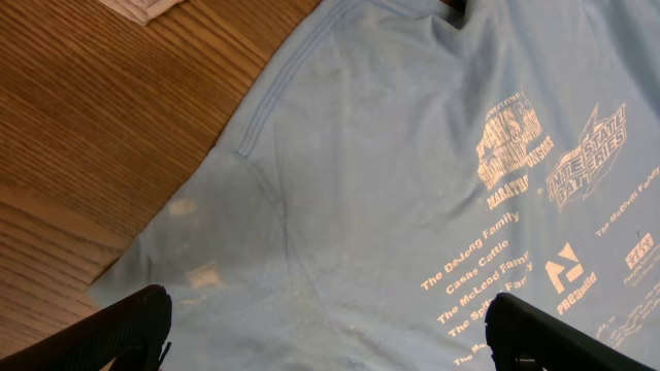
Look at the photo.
- Determine the axial distance between the fingertips and the fabric at (425, 178).
A. 0.090 metres
B. 0.046 metres
C. 0.176 metres
D. 0.345 metres
- C
- What side-to-side motion aligns the claw with the fabric at (425, 178)?
A. right by 0.077 metres
B. left by 0.077 metres
- A
